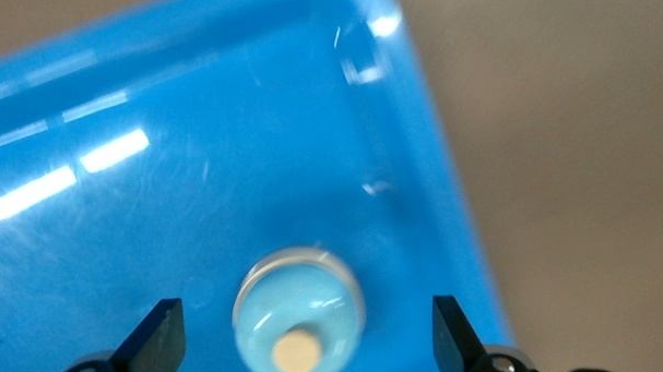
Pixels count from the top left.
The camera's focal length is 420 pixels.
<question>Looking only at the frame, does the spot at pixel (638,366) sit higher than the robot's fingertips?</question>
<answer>No.</answer>
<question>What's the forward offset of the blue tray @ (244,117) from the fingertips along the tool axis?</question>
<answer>Approx. 52 mm.</answer>
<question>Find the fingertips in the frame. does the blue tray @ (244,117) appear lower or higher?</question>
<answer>Higher.</answer>
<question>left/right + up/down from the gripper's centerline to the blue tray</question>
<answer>Left: 34 mm and up: 71 mm.</answer>
